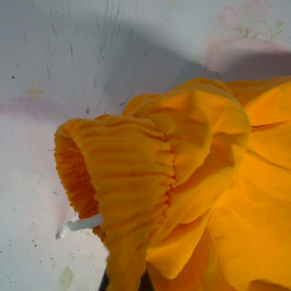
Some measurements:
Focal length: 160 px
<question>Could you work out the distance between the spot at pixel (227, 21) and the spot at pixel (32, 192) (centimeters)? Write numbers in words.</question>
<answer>Thirty centimetres</answer>
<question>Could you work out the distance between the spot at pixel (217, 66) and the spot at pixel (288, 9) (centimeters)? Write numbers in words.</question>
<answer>Eleven centimetres</answer>
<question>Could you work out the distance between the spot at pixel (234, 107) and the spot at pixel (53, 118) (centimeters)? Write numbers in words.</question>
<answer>Eighteen centimetres</answer>
